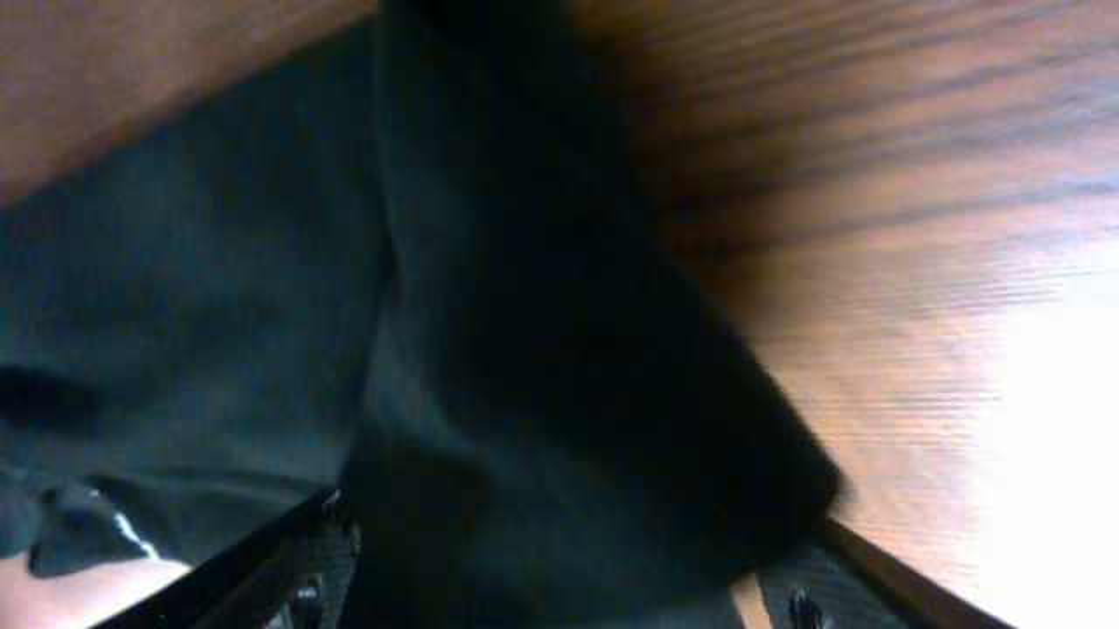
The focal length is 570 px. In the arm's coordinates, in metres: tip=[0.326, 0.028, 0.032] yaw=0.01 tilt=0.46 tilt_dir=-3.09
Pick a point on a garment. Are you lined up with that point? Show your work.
Garment: pixel (347, 290)
Going straight down, the gripper lands at: (632, 401)
Gap right in the picture ~ -0.079 m
Gap up in the picture ~ 0.013 m
Picture right, in the arm's axes = (cos(yaw), sin(yaw)) = (cos(0.01), sin(0.01)) = (1.000, 0.010)
Picture up, in the arm's axes = (-sin(yaw), cos(yaw)) = (-0.010, 1.000)
Move = gap right * picture right + gap up * picture up = -0.079 * (1.000, 0.010) + 0.013 * (-0.010, 1.000) = (-0.079, 0.012) m
Goal = tip + move = (0.326, 0.028) + (-0.079, 0.012) = (0.247, 0.040) m
Length of the move = sqrt((-0.079)**2 + 0.012**2) = 0.080 m
Lined up (within 0.02 m)? 0.080 >= 0.02, so no
